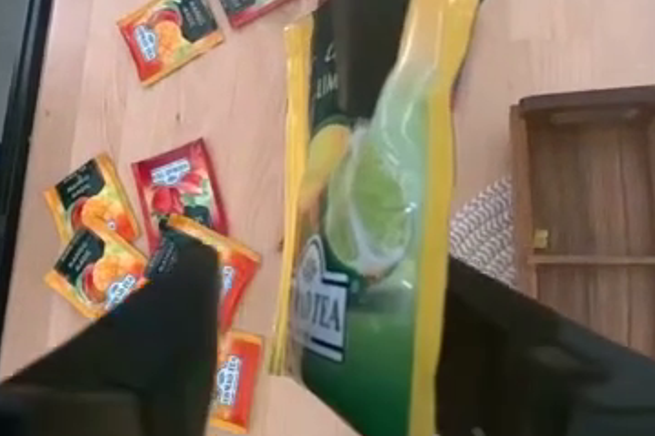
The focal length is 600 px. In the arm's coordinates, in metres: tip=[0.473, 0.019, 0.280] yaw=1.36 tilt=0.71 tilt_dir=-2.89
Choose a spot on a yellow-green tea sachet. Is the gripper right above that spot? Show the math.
Yellow-green tea sachet: pixel (374, 216)
Going straight down, the gripper lands at: (300, 276)
Offset right in the image ≈ 0.017 m
Offset up in the image ≈ 0.005 m
Image right, in the arm's axes = (cos(yaw), sin(yaw)) = (cos(1.36), sin(1.36)) = (0.209, 0.978)
Image up, in the arm's axes = (-sin(yaw), cos(yaw)) = (-0.978, 0.209)
Move = offset right × image right + offset up × image up = 0.017 × (0.209, 0.978) + 0.005 × (-0.978, 0.209) = (-0.001, 0.018) m
Goal = tip + move = (0.473, 0.019) + (-0.001, 0.018) = (0.472, 0.037) m
Distance to move = √((-0.001)² + 0.018²) = 0.018 m
Lined up (within 0.02 m)? 0.018 < 0.02, so yes
